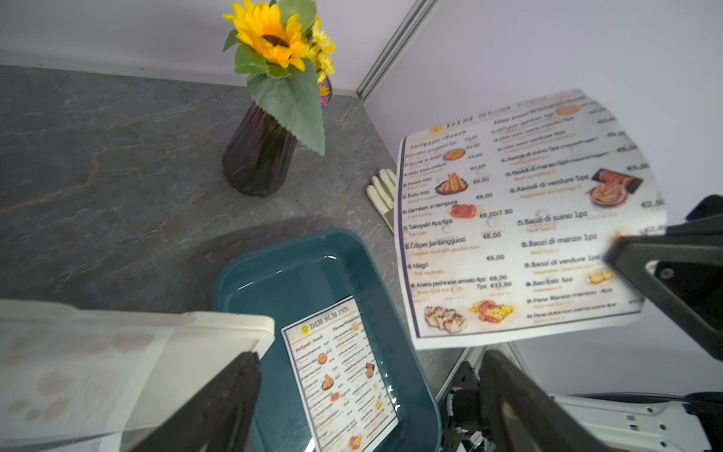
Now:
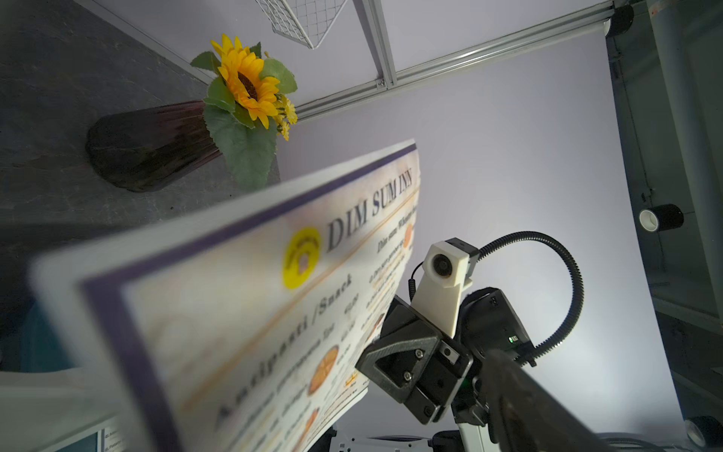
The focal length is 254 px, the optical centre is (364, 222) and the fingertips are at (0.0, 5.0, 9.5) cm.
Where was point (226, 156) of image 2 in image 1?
[277, 117]
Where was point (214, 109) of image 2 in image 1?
[254, 78]
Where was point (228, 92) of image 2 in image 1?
[255, 55]
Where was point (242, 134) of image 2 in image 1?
[286, 91]
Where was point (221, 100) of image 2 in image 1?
[249, 64]
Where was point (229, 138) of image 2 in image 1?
[275, 99]
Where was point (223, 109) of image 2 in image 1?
[260, 74]
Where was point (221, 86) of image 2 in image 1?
[247, 51]
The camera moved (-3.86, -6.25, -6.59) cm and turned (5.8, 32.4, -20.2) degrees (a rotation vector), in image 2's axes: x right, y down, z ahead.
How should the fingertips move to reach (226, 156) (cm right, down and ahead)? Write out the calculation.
Same point in image 1: (277, 117)
Lens distortion: small
With the camera's turn undone = (277, 117) rotated by (-5.8, -32.4, 20.2) degrees = (130, 48)
Shift in y = 48 − 156 = -108 px
Pixels from centre = 48 − 222 = -174 px
Depth = (focal length × move down − pixels from centre × move ahead) / shift = (254 × (-6.25) − (-174) × (-6.59)) / (-108) = (-1587.5 − 1146.66) / (-108) = -2734.16 / (-108) = 25.3 cm
Right of the camera ≈ -13.7 cm
Down from the camera ≈ -6.2 cm
From the fingertips = (right, down, depth) − fingertips = (-13.7, -6.2, 25.3) − (0.0, 5.0, 9.5) = (-13.7, -11.2, 15.8) cm
Between the fingers? no
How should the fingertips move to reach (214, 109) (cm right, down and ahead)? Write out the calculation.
Same point in image 1: (254, 78)
Lens distortion: small
With the camera's turn undone = (254, 78) rotated by (-5.8, -32.4, 20.2) degrees = (116, -17)
Shift in y = -17 − 109 = -126 px
Pixels from centre = -17 − 222 = -239 px
Depth = (focal length × move down − pixels from centre × move ahead) / shift = (254 × (-6.25) − (-239) × (-6.59)) / (-126) = (-1587.5 − 1575.01) / (-126) = -3162.51 / (-126) = 25.1 cm
Right of the camera ≈ -14.8 cm
Down from the camera ≈ -10.6 cm
From the fingertips = (right, down, depth) − fingertips = (-14.8, -10.6, 25.1) − (0.0, 5.0, 9.5) = (-14.8, -15.6, 15.6) cm
Between the fingers? no
